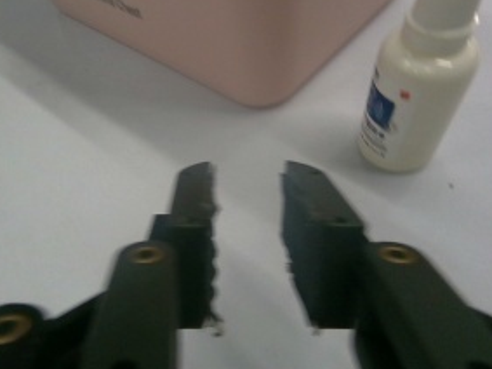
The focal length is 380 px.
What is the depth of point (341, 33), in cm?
19.4
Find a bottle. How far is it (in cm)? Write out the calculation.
Pixel: (418, 86)
Edge pixels: (383, 42), (468, 85)
Apparent span = sqrt((468 - 383)**2 + (85 - 42)**2) = 95 px
Actual span ~ 3.1 cm
Depth = focal length * actual span / apparent span = 380 * 3.1 / 95 = 12.4 cm
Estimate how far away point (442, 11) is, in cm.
10.9
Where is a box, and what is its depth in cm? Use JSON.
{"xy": [239, 23], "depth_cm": 14.9}
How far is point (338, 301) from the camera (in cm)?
7.7
